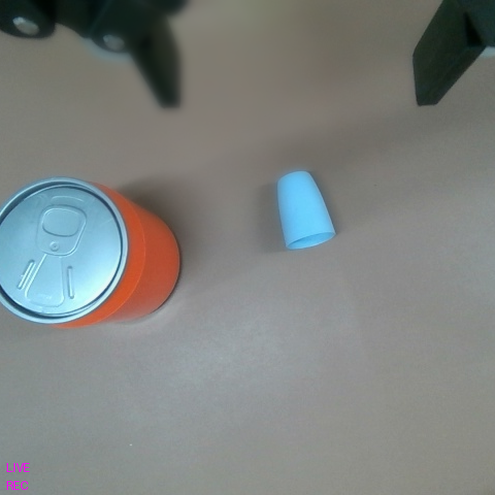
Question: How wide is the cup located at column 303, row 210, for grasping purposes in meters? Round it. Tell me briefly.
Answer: Looks like 0.07 metres.

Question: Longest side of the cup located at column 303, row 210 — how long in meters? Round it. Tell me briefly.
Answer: 0.12 metres.

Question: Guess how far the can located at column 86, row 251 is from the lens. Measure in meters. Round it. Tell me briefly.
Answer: Looks like 0.45 metres.

